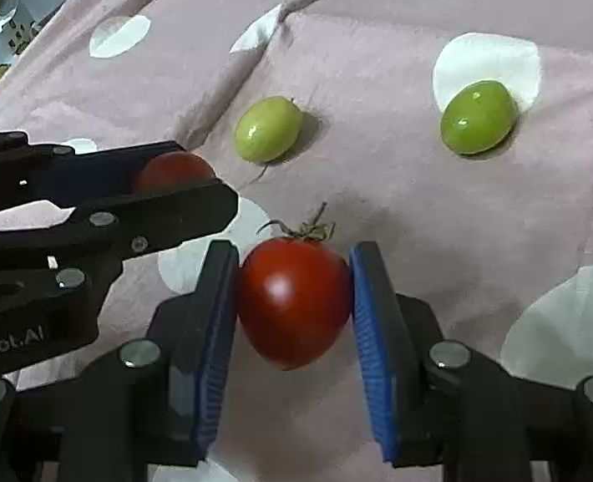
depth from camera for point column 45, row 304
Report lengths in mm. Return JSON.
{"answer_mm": 102}
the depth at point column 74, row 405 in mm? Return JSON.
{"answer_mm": 71}
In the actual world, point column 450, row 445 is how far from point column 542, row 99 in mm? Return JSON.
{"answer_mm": 264}
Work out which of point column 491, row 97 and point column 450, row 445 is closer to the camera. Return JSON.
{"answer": "point column 450, row 445"}
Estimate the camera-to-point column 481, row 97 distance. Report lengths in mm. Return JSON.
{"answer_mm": 261}
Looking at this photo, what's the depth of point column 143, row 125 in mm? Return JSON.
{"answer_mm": 385}
